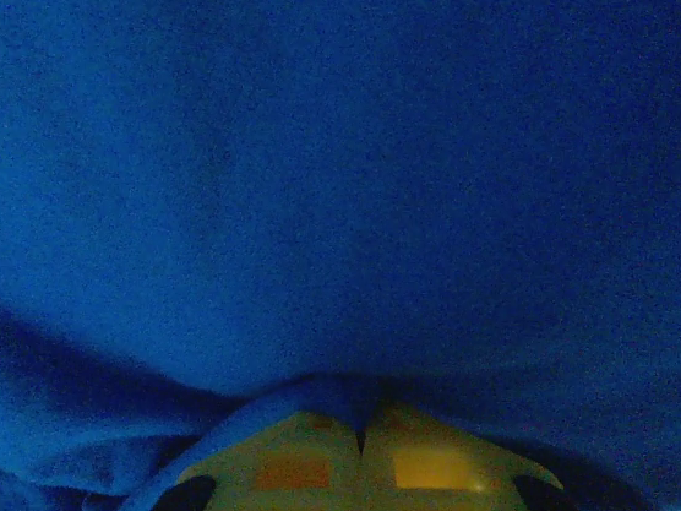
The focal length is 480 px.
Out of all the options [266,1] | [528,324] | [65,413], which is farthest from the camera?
[65,413]

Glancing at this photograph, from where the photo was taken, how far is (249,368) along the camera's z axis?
99 mm

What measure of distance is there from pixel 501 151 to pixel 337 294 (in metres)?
0.036

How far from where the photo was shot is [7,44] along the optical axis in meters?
0.064

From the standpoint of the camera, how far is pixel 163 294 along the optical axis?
91 millimetres

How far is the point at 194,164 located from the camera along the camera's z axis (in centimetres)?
7.1

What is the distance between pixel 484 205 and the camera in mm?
67

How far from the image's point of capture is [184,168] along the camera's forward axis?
0.072m

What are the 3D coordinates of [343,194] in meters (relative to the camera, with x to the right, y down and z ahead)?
(0.000, -0.009, 0.070)

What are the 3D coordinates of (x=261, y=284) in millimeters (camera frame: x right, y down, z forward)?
(-14, 5, 84)

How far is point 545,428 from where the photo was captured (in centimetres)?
9.1

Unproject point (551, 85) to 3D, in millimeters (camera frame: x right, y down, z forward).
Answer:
(25, -20, 56)

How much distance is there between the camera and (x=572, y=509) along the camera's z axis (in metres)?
0.055

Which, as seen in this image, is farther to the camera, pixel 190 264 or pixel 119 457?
pixel 119 457

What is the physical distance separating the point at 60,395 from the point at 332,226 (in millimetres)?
79

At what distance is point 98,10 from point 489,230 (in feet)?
0.195

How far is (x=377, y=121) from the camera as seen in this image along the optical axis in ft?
0.206

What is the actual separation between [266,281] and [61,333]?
0.171 ft

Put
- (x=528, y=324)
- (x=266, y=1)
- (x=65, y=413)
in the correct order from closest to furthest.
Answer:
(x=266, y=1) < (x=528, y=324) < (x=65, y=413)

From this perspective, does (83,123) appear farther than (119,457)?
No

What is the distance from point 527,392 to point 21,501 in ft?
0.512

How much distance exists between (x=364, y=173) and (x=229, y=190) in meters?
0.021

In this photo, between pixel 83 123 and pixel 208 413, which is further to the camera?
pixel 208 413
